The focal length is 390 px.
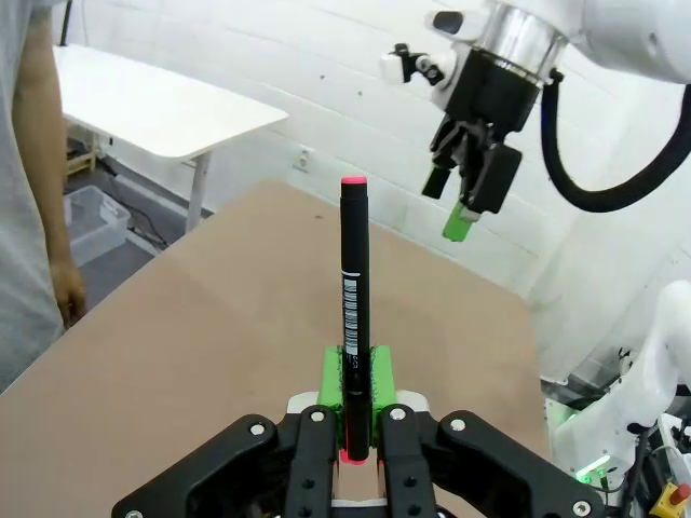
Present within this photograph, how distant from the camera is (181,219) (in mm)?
1945

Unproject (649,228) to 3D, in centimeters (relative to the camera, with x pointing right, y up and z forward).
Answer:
(134.8, 16.1, 135.8)

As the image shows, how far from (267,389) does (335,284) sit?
0.219 metres

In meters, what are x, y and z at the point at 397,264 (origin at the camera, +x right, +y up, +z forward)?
(0.091, 0.000, 0.672)

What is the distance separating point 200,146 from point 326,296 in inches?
18.75

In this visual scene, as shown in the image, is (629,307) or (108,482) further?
(629,307)

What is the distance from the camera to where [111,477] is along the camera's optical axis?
25.8 centimetres

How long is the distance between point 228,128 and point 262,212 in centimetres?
37.2

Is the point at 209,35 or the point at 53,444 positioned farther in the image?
the point at 209,35

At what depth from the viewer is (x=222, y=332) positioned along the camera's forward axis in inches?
17.10

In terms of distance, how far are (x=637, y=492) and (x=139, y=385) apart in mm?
882

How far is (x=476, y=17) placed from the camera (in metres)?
0.284

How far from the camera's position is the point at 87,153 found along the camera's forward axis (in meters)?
2.028

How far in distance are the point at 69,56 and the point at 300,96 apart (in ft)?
3.257

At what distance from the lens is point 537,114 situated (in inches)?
52.19

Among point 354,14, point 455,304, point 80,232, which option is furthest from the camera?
point 80,232

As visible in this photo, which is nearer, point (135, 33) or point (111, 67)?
point (111, 67)

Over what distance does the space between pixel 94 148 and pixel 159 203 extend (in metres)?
0.701

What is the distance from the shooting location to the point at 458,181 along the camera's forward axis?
1558mm

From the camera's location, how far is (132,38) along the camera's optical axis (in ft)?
5.286

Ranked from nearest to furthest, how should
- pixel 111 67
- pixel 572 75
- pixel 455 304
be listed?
1. pixel 455 304
2. pixel 111 67
3. pixel 572 75

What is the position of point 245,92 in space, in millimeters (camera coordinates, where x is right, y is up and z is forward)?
(-451, 782, 1621)

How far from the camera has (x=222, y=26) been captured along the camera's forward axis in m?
1.491
